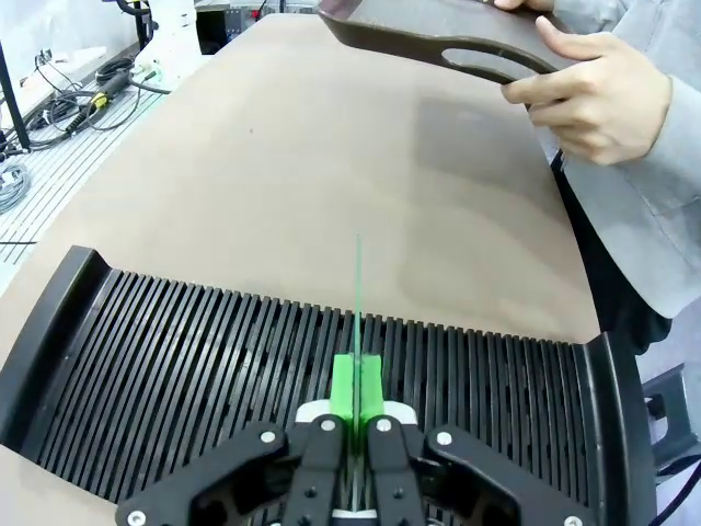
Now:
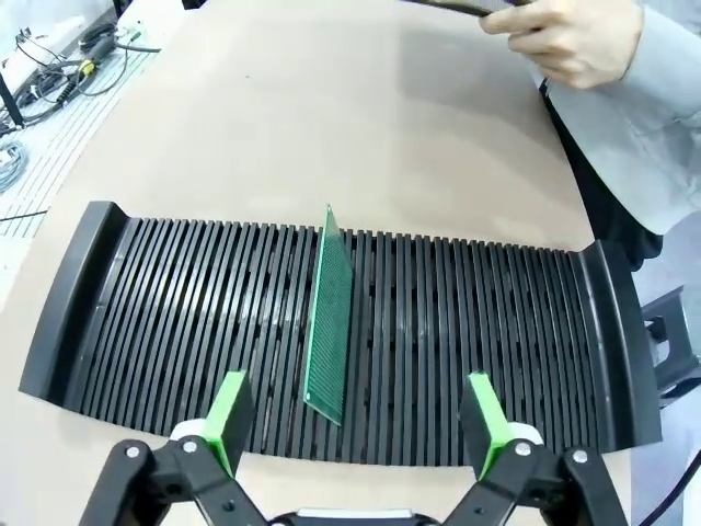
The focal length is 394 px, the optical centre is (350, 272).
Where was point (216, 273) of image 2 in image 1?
[190, 341]
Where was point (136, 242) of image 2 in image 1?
[114, 295]
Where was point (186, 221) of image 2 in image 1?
[167, 281]
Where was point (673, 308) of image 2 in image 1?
[673, 386]
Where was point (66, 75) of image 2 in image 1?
[78, 105]
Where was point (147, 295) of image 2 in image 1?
[117, 353]
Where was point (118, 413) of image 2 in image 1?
[75, 472]
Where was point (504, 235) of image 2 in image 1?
[506, 323]
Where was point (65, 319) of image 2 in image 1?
[31, 365]
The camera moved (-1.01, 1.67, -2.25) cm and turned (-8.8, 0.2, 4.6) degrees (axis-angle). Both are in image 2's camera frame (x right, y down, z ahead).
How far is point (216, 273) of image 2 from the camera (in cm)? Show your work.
Same point in image 1: (190, 341)
Lens distortion: too large to triangulate
Estimated depth ≈ 29.6 cm
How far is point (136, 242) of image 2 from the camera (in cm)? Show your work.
Same point in image 1: (114, 295)
Lens distortion: too large to triangulate
Estimated depth ≈ 30.7 cm
